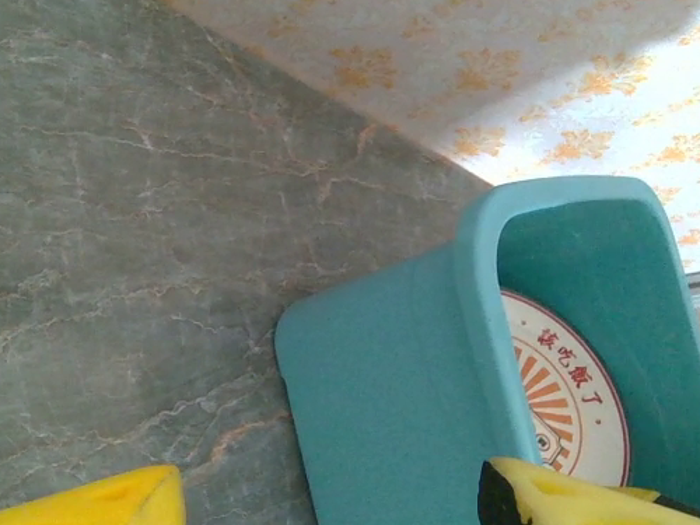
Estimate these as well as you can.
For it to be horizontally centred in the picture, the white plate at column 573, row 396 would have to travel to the left.
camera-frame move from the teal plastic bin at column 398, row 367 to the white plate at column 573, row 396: 13.7 cm right, 3.8 cm down and 11.7 cm forward
